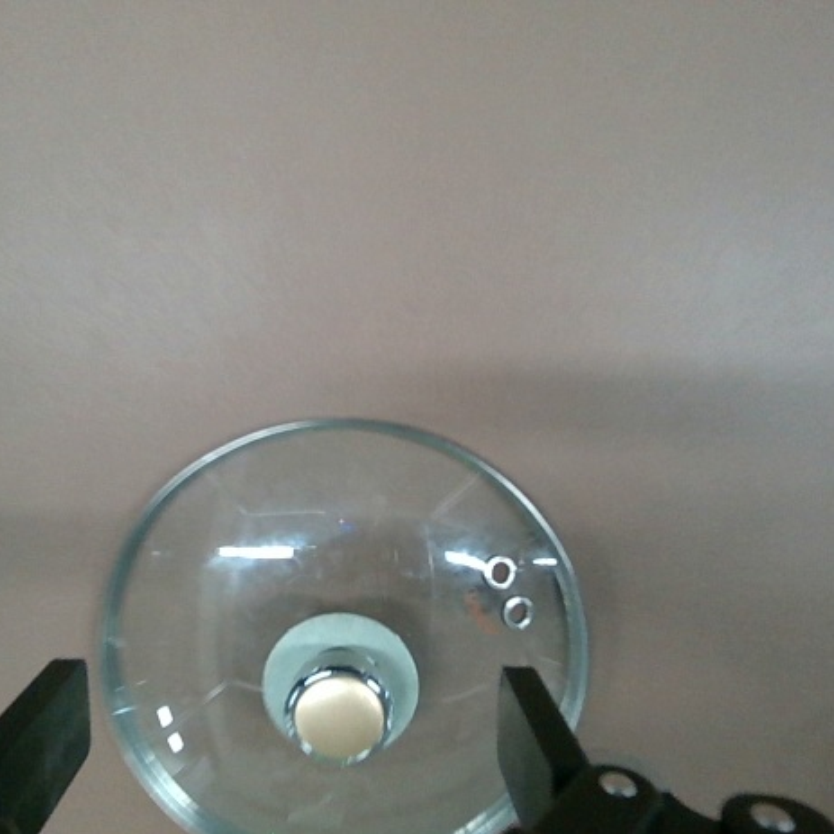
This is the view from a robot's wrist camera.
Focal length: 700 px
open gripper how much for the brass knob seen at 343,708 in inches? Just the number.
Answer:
1.5
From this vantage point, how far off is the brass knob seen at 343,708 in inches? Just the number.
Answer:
11.1
